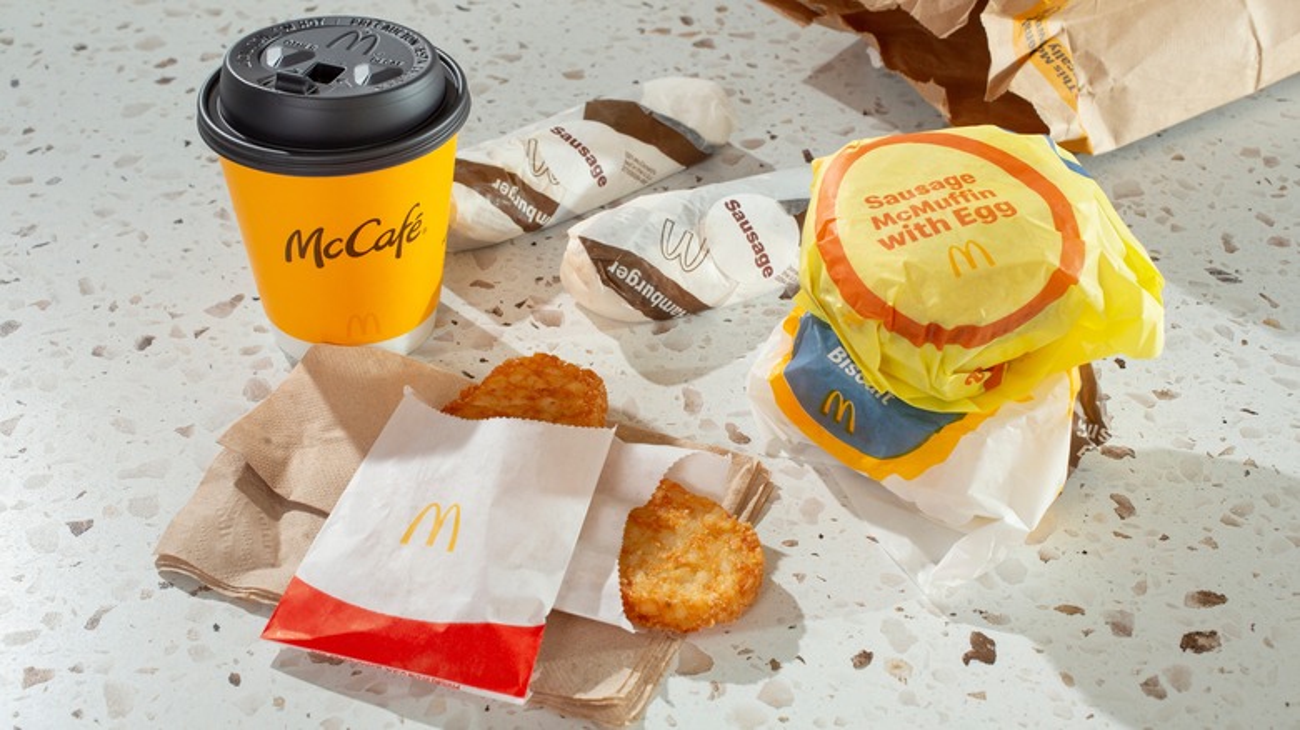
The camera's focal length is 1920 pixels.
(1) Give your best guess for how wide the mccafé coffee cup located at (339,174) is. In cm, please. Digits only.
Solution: 7.8
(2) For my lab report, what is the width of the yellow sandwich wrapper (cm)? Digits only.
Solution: 12.0
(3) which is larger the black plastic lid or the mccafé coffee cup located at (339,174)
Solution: mccafé coffee cup
